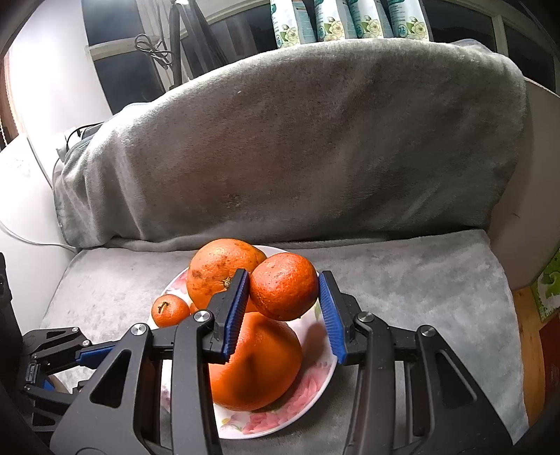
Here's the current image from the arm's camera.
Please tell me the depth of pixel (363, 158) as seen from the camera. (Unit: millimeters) 162 millimeters
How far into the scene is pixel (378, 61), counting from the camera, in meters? 0.108 meters
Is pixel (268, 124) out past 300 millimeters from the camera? no
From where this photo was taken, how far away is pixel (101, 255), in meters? 0.339 meters
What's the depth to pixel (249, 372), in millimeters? 95 millimeters
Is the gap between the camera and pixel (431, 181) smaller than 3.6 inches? no
